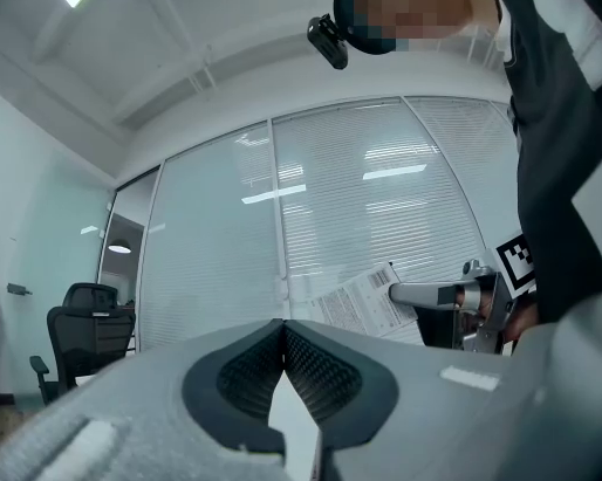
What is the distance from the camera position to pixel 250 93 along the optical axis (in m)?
1.40

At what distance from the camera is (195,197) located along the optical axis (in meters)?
1.13

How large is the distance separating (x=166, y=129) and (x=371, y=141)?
219.2 cm

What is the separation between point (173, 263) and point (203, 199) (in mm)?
496

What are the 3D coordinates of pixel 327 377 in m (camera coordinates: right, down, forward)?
(0.013, 0.059, 0.066)

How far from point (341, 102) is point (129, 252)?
3.76 metres

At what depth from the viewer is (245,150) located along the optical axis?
46.43 inches

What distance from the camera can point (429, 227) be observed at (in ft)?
2.79

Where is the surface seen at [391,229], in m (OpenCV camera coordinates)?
(0.471, -0.053, 0.879)

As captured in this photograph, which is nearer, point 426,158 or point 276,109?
point 426,158

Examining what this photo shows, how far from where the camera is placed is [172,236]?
3.502ft

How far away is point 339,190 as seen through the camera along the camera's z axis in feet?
3.23

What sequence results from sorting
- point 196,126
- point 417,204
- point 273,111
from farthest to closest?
point 196,126 → point 273,111 → point 417,204

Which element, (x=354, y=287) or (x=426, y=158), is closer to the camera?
(x=354, y=287)

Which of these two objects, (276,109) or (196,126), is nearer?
(276,109)

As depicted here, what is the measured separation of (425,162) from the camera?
3.127 feet

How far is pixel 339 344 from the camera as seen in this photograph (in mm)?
72

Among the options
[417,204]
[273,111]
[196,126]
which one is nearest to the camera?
[417,204]

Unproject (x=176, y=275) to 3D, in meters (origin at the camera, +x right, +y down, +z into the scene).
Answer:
(-0.812, 0.239, 0.981)

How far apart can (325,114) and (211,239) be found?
122.9cm

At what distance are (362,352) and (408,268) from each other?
90.7cm

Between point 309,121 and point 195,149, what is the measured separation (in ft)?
3.35

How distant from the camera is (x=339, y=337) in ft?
0.26
